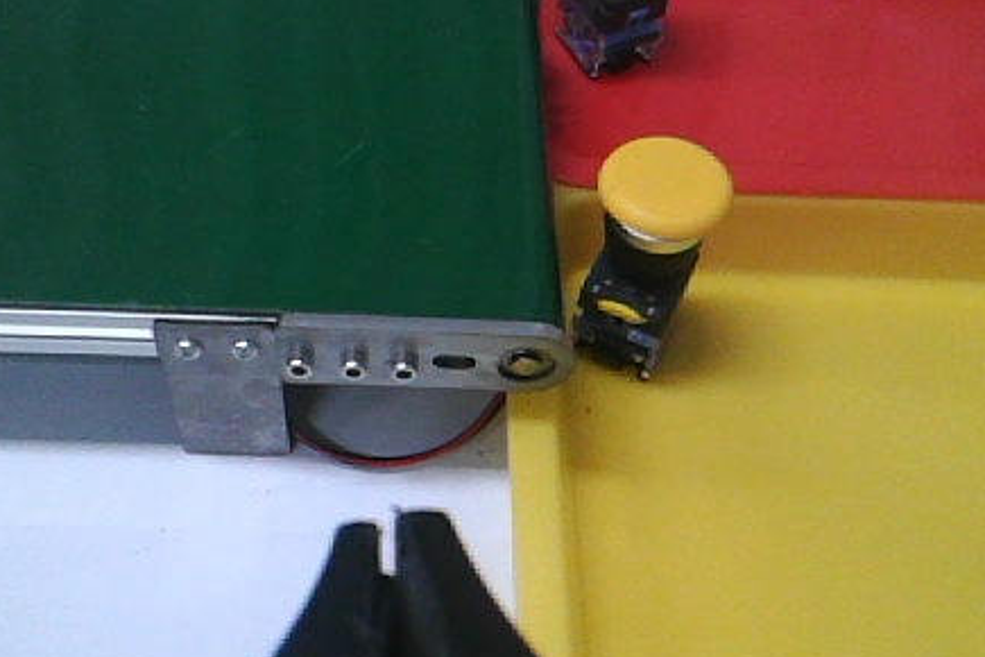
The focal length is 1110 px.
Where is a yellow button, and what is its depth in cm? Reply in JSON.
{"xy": [664, 184], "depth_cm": 31.8}
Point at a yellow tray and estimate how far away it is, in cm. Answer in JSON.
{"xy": [814, 553], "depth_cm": 33.3}
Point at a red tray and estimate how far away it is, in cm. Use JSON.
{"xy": [891, 30], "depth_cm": 47.0}
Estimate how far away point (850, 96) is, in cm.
44.7
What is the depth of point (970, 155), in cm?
42.8
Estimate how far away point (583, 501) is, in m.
0.34
